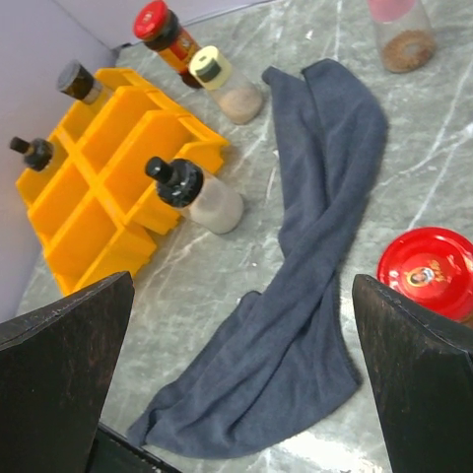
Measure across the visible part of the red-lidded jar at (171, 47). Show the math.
Physical size: about 5.3 cm
Edge pixels: (162, 57), (186, 33)
Size in the image = sqrt((186 - 162)^2 + (57 - 33)^2) = 34 px
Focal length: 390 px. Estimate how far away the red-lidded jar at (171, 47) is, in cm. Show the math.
Distance from the camera = focal length * physical size / size in the image = 390 * 5.3 / 34 = 60.8 cm
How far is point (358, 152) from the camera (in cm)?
44.2
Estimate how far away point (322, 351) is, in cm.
39.0
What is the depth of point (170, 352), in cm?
51.0
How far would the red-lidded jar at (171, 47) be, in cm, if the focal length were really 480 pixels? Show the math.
Distance from the camera = focal length * physical size / size in the image = 480 * 5.3 / 34 = 74.8 cm
